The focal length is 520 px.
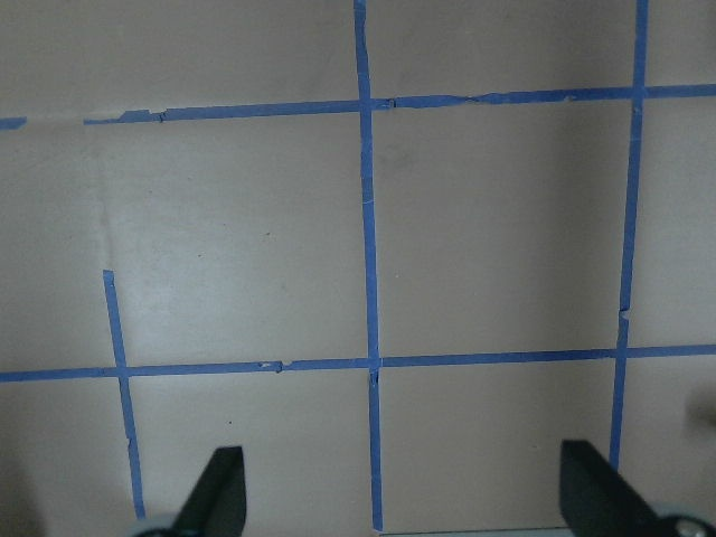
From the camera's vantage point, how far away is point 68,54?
0.451 meters

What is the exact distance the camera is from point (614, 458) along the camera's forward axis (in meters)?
0.526

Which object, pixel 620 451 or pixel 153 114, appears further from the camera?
pixel 620 451

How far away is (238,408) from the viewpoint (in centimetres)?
51.8

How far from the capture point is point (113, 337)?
50.4 cm

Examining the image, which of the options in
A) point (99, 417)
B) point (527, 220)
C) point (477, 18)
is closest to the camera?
point (477, 18)

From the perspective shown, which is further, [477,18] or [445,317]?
[445,317]

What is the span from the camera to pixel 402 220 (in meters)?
0.478

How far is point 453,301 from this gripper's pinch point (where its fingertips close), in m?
0.343

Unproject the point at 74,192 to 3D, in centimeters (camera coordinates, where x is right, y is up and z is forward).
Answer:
(-26.2, 6.9, 47.5)

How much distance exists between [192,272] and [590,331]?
38.2 cm

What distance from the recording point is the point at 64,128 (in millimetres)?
463

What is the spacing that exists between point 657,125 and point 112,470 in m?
0.620

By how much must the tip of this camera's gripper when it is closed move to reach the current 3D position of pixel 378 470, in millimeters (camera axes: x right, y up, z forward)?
(7, -148, 371)

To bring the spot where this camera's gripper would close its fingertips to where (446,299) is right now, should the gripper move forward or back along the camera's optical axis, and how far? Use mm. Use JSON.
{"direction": "forward", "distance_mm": 333}

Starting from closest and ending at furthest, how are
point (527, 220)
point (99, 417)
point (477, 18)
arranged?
point (477, 18) < point (527, 220) < point (99, 417)

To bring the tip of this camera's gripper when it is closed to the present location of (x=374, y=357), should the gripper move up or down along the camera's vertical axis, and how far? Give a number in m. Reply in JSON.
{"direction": "down", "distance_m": 0.029}

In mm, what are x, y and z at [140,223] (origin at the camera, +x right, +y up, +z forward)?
(-203, 42, 481)

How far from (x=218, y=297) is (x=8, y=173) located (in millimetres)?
219

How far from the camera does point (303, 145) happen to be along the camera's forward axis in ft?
1.526

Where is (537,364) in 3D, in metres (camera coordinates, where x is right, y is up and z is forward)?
(0.172, -0.093, 0.506)

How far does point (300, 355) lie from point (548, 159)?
0.294m

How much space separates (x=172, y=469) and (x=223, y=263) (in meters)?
0.225

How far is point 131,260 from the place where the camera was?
19.21 inches

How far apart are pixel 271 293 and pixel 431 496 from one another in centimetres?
26.7

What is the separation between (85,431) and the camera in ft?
1.722

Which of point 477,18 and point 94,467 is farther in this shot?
point 94,467
